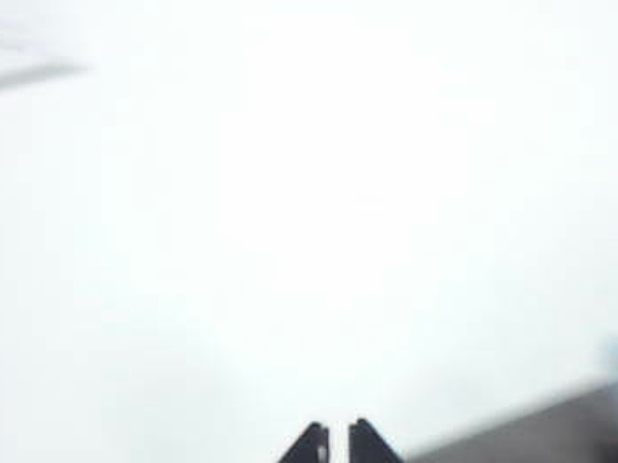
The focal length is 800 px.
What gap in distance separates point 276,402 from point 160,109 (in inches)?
12.37

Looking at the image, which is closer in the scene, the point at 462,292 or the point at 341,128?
the point at 341,128

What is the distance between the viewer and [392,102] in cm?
76.3

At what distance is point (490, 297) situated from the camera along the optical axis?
0.858 meters

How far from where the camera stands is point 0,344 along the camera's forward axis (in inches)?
27.89

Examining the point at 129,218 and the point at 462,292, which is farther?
the point at 462,292

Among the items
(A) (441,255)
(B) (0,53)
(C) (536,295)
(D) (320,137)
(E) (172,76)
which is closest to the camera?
(B) (0,53)

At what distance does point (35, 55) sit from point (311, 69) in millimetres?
233

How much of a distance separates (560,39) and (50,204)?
1.694 feet

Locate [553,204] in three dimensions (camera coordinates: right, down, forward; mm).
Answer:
(264, -29, 850)

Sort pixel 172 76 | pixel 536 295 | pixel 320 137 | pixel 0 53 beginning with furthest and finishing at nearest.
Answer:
pixel 536 295
pixel 320 137
pixel 172 76
pixel 0 53

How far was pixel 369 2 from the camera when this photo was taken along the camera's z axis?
0.733 meters

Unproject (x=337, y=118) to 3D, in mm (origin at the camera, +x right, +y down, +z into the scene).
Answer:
(27, -106, 750)

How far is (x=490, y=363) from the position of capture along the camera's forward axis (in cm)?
88.3

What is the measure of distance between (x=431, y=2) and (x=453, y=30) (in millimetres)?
36

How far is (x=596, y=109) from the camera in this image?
83.5cm

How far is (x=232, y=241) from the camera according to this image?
748mm

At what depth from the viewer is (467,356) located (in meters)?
0.869

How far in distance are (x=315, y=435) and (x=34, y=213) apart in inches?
24.33

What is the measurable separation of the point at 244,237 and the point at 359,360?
187 millimetres

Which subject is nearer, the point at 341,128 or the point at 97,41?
the point at 97,41

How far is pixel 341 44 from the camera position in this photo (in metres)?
0.735

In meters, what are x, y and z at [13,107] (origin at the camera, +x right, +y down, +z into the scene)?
(-0.238, -0.100, 0.663)
